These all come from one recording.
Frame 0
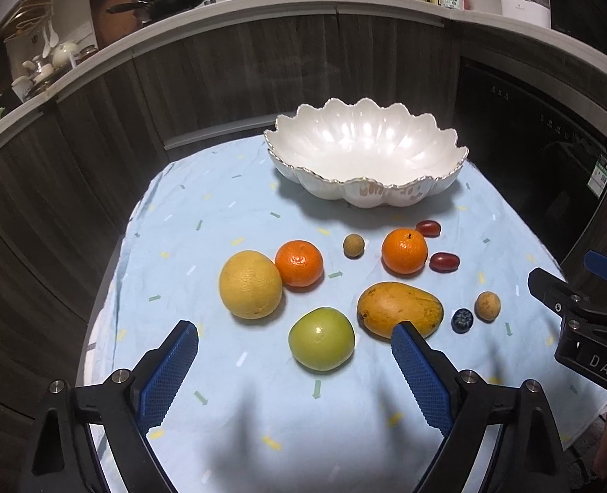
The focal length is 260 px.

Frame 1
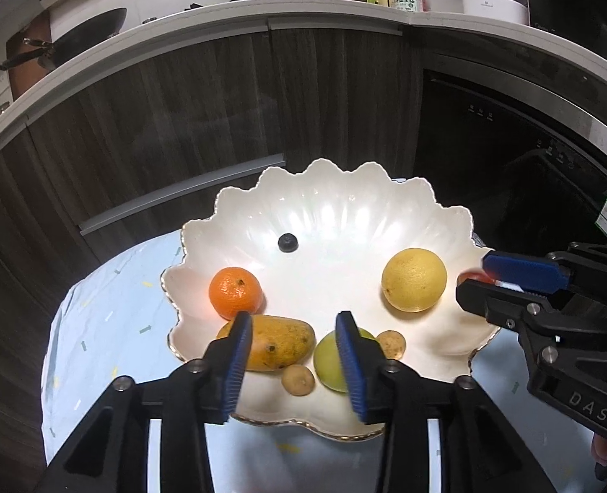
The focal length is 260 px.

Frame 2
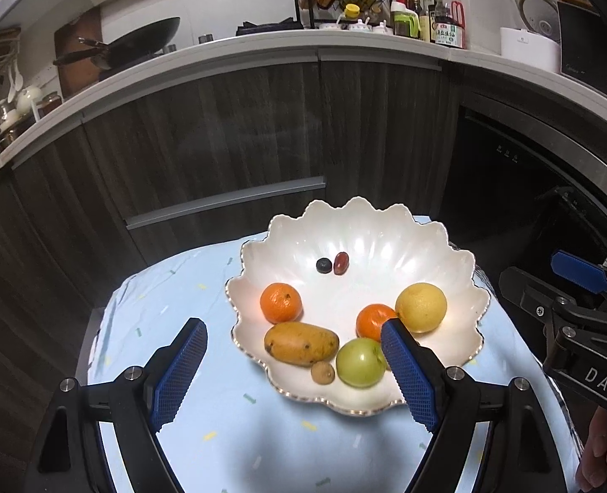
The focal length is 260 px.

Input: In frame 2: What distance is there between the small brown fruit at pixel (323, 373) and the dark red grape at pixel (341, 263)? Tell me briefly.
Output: Just about 15.6cm.
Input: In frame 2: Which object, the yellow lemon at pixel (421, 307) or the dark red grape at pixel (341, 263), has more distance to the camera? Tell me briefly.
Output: I'd go with the dark red grape.
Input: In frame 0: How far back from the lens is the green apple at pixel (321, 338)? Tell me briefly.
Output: Close to 16.5cm.
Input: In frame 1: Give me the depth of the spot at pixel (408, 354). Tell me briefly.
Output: It's 18.4cm away.
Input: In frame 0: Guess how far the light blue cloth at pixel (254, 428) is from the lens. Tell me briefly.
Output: 15.5cm.
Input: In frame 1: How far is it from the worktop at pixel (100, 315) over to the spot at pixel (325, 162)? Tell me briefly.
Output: I get 33.0cm.
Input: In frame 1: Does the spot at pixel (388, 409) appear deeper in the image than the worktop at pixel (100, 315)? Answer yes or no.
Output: no
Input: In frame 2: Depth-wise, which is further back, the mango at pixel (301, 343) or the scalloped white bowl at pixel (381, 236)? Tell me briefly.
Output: I'd go with the scalloped white bowl.
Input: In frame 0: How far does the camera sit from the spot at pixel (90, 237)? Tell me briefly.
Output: Depth: 71.8cm.
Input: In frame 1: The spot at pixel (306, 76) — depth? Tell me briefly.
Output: That's 49.2cm.
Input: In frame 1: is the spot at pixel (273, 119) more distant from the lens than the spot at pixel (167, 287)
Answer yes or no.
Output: yes
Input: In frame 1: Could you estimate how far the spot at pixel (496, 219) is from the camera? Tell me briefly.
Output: It's 49.6cm away.
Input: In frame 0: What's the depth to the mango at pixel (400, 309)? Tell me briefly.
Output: It's about 18.2cm away.
